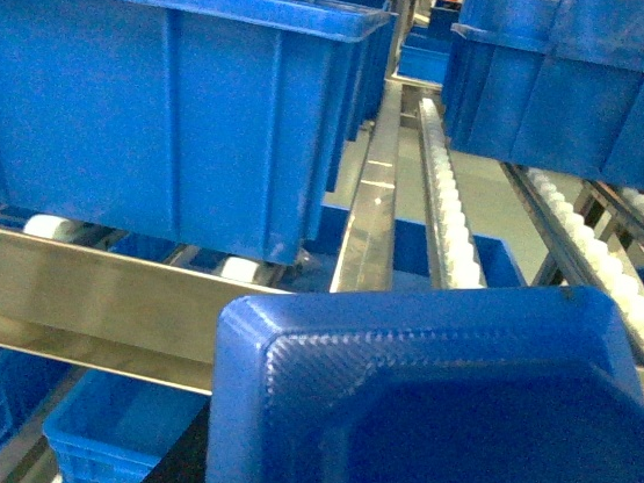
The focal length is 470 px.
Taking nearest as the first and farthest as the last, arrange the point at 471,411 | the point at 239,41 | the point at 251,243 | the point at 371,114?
the point at 471,411 → the point at 239,41 → the point at 251,243 → the point at 371,114

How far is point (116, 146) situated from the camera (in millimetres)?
314

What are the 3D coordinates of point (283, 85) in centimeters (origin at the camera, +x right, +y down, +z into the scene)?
(-2.2, -9.1, 27.7)

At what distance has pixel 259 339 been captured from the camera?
0.227 ft

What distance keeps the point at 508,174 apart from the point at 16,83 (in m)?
0.67

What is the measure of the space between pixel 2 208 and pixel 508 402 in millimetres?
405

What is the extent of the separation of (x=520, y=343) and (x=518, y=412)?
0.035ft

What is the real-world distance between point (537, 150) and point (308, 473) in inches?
28.06

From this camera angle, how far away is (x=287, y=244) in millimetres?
324

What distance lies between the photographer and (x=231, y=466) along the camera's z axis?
0.06 metres

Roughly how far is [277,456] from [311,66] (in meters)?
0.24

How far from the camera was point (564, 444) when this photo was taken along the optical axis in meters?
0.06

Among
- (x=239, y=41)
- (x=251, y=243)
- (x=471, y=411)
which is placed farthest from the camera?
(x=251, y=243)

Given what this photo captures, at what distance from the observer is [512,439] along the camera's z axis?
0.06 m

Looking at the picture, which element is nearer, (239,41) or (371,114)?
(239,41)

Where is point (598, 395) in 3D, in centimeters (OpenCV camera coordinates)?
(3.7, 2.1, 6.1)

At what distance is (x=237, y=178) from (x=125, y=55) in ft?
0.31

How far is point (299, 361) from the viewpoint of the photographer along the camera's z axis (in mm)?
66

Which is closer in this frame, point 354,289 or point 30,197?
point 354,289

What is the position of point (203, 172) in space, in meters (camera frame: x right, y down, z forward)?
(-0.077, -0.045, 0.311)

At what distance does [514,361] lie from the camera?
0.06 meters

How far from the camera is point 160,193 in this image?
32.2cm

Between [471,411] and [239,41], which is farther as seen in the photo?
[239,41]
